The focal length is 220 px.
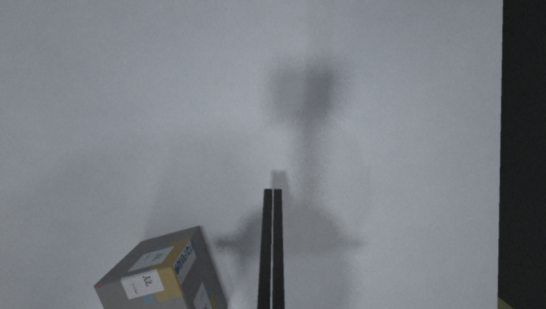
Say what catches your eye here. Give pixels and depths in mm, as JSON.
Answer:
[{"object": "box", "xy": [164, 275], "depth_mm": 116}]

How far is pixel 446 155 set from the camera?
0.153 metres

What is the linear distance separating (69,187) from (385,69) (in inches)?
9.22

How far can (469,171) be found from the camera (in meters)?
0.156

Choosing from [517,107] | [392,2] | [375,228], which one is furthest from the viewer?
[517,107]

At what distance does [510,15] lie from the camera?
14.40 inches

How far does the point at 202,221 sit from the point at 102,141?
8.9 centimetres

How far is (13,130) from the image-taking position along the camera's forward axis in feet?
0.482

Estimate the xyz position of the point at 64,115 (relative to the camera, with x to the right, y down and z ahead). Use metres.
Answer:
(-0.141, -0.026, 0.146)

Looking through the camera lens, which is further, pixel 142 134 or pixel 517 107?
pixel 517 107

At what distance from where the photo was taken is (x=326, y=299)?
17.0cm

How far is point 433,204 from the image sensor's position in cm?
15.9

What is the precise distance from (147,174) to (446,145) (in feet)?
0.697

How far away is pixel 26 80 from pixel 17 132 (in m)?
0.036

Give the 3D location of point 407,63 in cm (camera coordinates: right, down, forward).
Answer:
(8.9, -6.0, 14.3)

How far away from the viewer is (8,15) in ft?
0.446

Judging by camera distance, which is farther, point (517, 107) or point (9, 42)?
point (517, 107)

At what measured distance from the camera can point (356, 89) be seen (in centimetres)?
14.6
